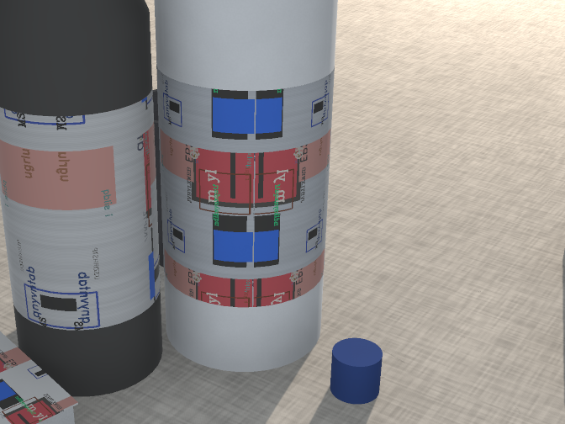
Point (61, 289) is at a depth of 0.432 metres.
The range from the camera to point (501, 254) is 0.608 metres.
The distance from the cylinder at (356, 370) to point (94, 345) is 0.129 metres.
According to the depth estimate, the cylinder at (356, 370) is 0.452 metres from the camera.
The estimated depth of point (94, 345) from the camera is 0.447 metres.
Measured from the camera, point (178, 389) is 0.468 metres away.
